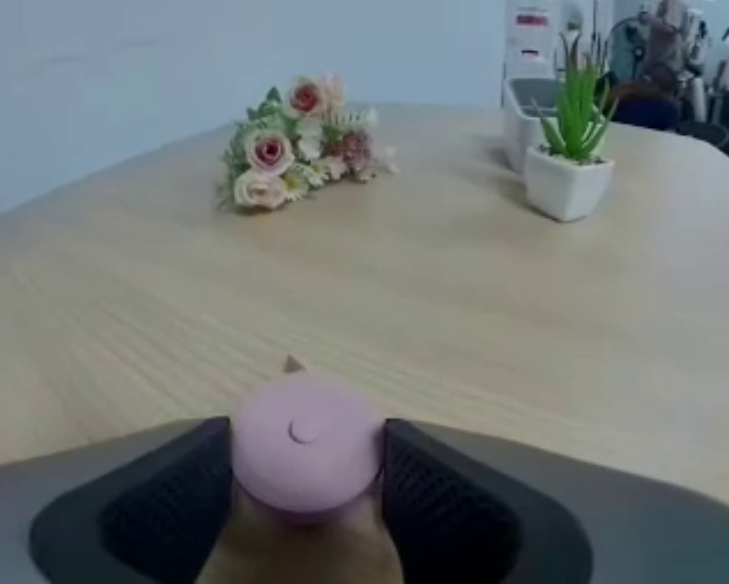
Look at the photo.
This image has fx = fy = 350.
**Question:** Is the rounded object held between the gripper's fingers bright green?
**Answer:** No, it is pink.

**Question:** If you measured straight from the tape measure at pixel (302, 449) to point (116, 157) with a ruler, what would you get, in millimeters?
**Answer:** 821

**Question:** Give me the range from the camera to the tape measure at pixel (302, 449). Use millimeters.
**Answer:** 101

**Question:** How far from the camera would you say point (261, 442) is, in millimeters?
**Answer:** 100

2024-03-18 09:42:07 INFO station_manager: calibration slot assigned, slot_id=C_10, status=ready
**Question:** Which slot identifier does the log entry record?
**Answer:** The log entry records the slot identifier C_10.

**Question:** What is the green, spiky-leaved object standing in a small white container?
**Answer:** A potted succulent-like plant.

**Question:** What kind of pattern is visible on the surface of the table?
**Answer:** The tabletop shows a light wood grain pattern with fine streaks.

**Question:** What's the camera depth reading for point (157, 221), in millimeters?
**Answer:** 282

